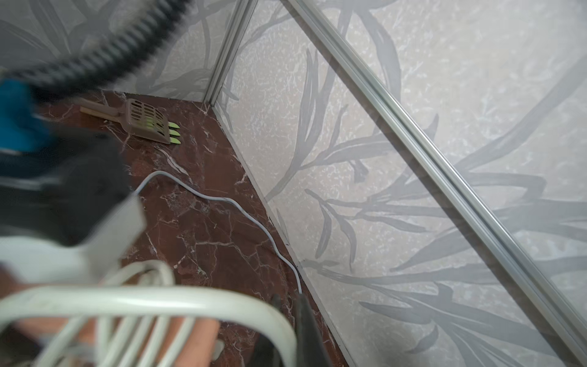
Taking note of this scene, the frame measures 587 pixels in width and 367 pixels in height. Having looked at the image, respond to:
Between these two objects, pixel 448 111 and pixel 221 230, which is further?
pixel 221 230

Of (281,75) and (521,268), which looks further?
(281,75)

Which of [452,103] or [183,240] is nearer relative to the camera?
[452,103]

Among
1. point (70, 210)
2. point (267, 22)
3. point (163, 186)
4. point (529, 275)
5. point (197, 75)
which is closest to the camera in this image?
point (70, 210)

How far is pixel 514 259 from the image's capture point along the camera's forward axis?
28.7 cm

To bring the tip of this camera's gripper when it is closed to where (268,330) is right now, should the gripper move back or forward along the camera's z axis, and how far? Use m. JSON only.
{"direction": "back", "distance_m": 0.028}

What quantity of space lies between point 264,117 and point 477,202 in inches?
19.34

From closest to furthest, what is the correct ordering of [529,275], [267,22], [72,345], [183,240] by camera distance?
1. [72,345]
2. [529,275]
3. [183,240]
4. [267,22]

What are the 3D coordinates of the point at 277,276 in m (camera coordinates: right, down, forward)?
(-0.023, 0.206, 0.498)

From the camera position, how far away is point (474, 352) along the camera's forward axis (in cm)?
36.0

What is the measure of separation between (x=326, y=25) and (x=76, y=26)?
0.510 m

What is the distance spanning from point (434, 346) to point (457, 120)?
397 mm

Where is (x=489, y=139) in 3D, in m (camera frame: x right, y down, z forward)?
(0.305, -0.064, 0.309)

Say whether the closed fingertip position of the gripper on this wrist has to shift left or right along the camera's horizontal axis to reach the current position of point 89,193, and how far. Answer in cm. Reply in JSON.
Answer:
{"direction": "left", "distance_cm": 6.3}

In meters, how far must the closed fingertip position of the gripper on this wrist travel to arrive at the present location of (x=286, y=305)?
0.431

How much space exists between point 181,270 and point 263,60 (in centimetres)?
51.3

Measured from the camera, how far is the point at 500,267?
32.3 centimetres

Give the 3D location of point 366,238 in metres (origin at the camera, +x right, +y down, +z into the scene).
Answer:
(0.177, 0.110, 0.456)

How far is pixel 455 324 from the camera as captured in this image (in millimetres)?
372

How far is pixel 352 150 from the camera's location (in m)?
0.445

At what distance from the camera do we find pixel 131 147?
1.510 ft

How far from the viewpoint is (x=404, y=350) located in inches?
17.19

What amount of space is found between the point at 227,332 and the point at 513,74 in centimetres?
58.7

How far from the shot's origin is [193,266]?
40.5 cm

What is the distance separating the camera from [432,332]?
399mm

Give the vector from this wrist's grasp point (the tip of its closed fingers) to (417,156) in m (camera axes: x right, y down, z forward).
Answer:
(0.212, -0.094, 0.240)

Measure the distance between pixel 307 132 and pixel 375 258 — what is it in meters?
0.313
